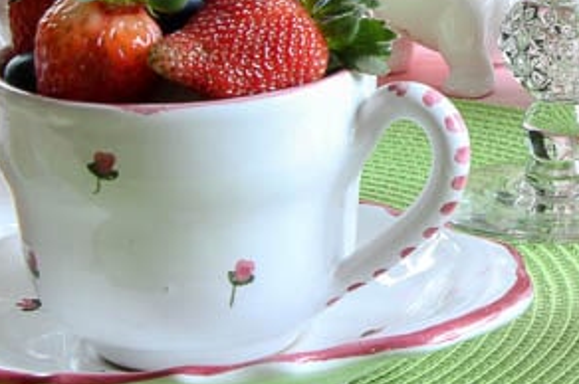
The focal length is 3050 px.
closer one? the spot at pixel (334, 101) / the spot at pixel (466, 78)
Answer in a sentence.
The spot at pixel (334, 101) is closer.
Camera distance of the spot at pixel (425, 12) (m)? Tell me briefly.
About 0.986 m from the camera.
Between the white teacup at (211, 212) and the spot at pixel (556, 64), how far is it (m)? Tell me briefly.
Just about 0.169 m.
